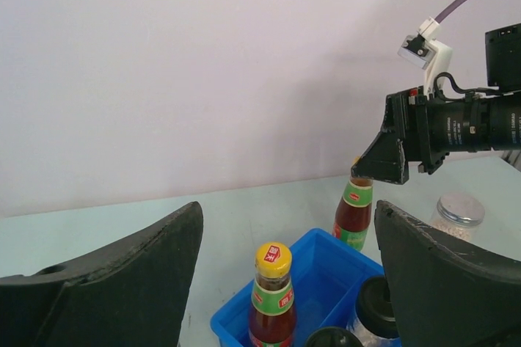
**Q: how far are the fingertips from the yellow cap near <274, 257>? Answer in inches.**
roughly 5.6 inches

**Depth estimate for the blue divided plastic tray near <330, 269>, please. Answer in inches.**
roughly 18.4 inches

**Which way is the blue divided plastic tray near <330, 269> from the gripper, left or right?**
right

